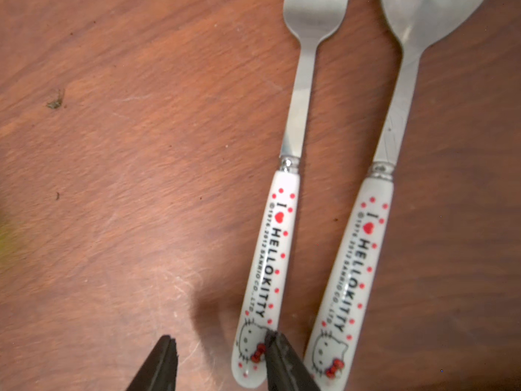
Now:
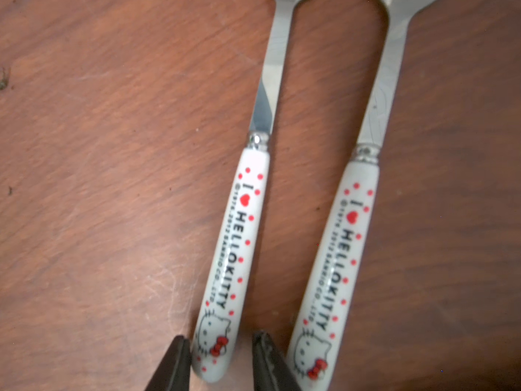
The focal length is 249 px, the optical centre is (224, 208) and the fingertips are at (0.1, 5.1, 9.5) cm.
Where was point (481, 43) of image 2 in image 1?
[488, 74]
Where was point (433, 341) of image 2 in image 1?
[446, 349]
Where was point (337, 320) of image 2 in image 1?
[353, 322]
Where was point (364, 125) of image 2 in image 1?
[379, 146]
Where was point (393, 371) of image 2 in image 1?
[407, 376]
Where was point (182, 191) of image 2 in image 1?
[211, 200]
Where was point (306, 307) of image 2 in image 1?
[324, 309]
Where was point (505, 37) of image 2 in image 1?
[510, 69]
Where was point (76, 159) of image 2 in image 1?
[117, 170]
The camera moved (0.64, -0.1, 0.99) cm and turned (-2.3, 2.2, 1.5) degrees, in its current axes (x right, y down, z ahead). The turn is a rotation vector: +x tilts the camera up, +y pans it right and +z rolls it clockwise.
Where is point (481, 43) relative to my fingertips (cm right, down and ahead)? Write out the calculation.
Same point in image 1: (488, 74)
Lens distortion: small, but non-square pixels can throw off triangulation
Estimated depth ≈ 7.8 cm
Right of the camera ≈ 8.2 cm
Down from the camera ≈ -4.8 cm
Offset = (right, down, depth) - fingertips = (8.2, -4.8, 7.8) - (0.1, 5.1, 9.5) = (8.1, -9.9, -1.7) cm
Would closing now pinch that exact spot? no
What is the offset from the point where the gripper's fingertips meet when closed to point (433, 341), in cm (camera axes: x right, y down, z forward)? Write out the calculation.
Same point in image 1: (446, 349)
Lens distortion: small
Without the rotation = (446, 349) rotated by (2.3, -2.2, -1.5) degrees = (428, 326)
Parallax in y = 326 - 341 = -15 px
Pixels from centre = 326 - 208 = 118 px
Depth = (focal length · move down - pixels from centre · move ahead) / parallax = (249 · (-0.1) - 118 · 0.99) / (-15) = (-24.9 - 116.82) / (-15) = -141.72 / (-15) = 9.4 cm
Right of the camera ≈ 7.9 cm
Down from the camera ≈ 4.8 cm
Offset = (right, down, depth) - fingertips = (7.9, 4.8, 9.4) - (0.1, 5.1, 9.5) = (7.8, -0.3, -0.1) cm
Would closing now pinch that exact spot? no
